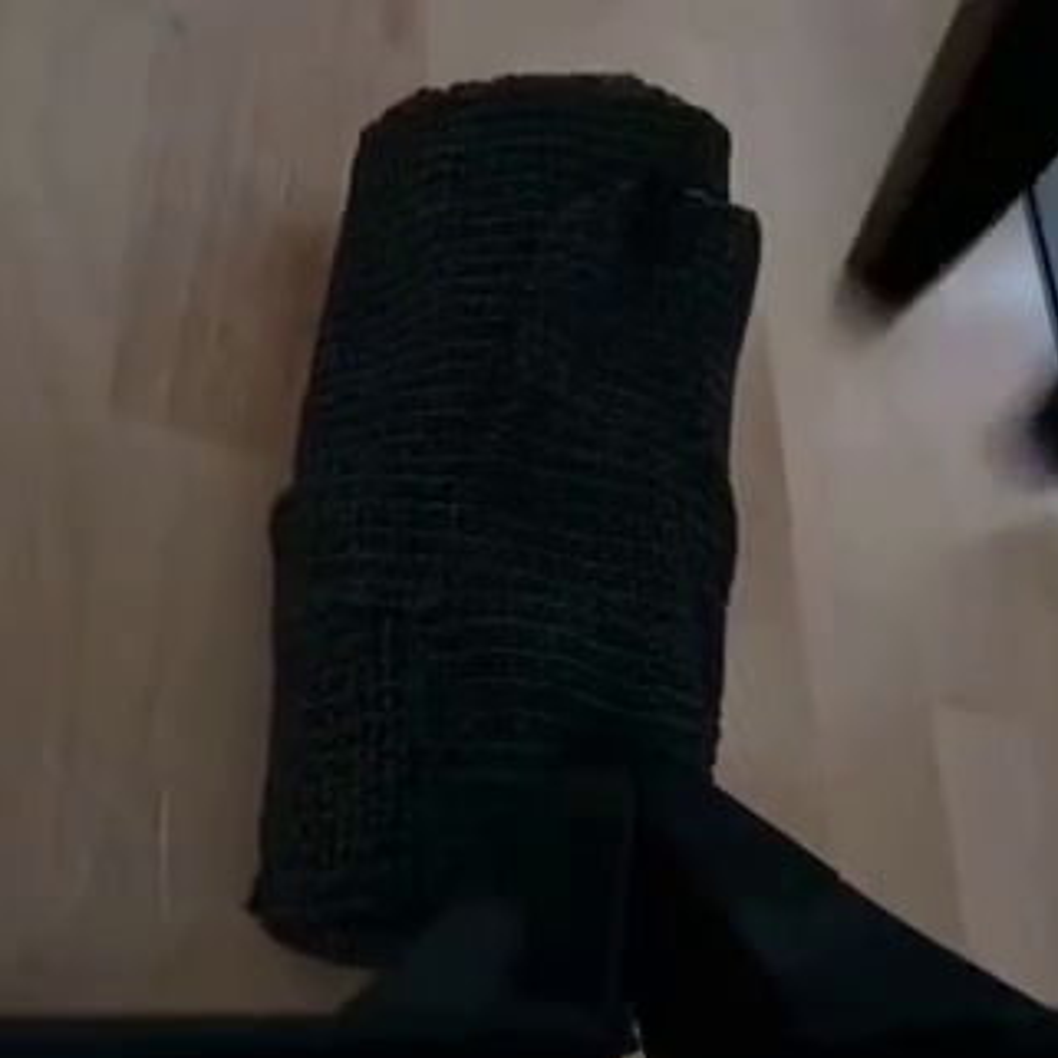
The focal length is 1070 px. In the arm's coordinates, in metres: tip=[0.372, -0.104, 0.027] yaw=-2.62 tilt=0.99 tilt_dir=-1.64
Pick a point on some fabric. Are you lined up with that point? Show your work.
Fabric: at (505, 515)
Going straight down, the gripper lands at: (434, 842)
Error right in the picture ~ -0.015 m (as if seen from straight overhead; perspective puts the point's pixel right of the landing spot)
Error up in the picture ~ 0.027 m
Picture right, in the arm's axes = (cos(yaw), sin(yaw)) = (cos(-2.62), sin(-2.62)) = (-0.867, -0.498)
Picture up, in the arm's axes = (-sin(yaw), cos(yaw)) = (0.498, -0.867)
Move = error right * picture right + error up * picture up = -0.015 * (-0.867, -0.498) + 0.027 * (0.498, -0.867) = (0.026, -0.016) m
Target = tip + move = (0.372, -0.104) + (0.026, -0.016) = (0.398, -0.120) m
Distance to move = sqrt(0.026**2 + (-0.016)**2) = 0.031 m
Lined up (within 0.02 m)? 0.031 >= 0.02, so no
